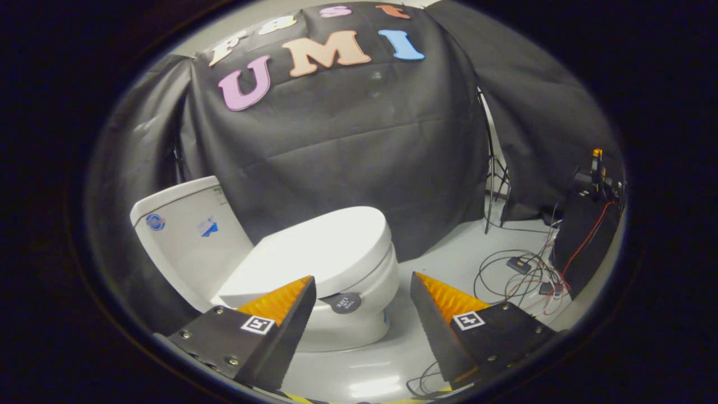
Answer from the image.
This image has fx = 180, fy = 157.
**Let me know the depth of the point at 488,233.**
Close to 0.977 metres.

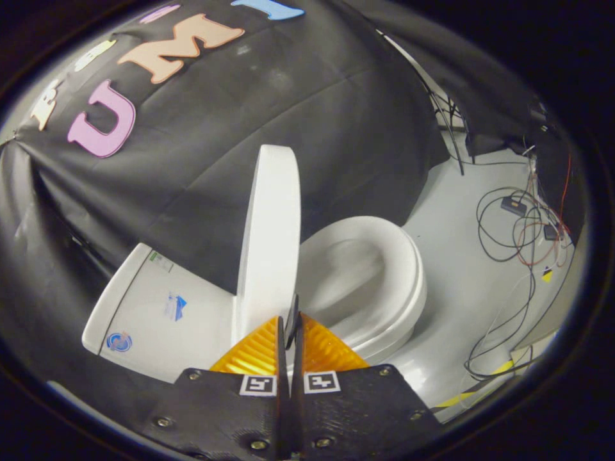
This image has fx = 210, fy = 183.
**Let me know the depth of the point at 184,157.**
Close to 0.570 metres.

